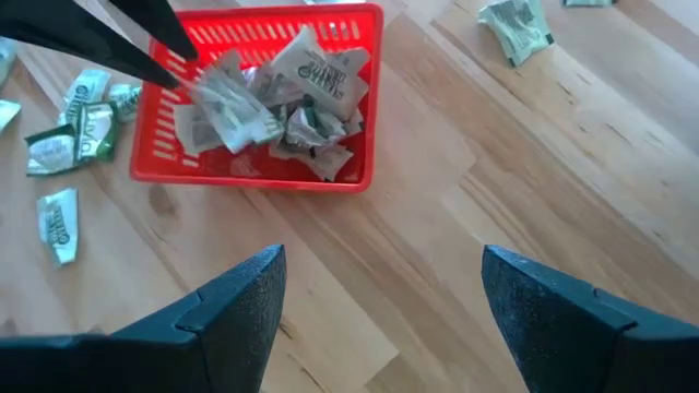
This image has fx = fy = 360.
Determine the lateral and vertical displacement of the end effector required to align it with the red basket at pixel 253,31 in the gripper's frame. 79 millimetres left / 77 millimetres up
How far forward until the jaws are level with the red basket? 165 millimetres
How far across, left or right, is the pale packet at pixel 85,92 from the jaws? 245 millimetres left
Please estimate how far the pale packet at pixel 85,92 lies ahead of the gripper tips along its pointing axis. 221 millimetres
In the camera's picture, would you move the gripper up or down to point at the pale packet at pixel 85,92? up
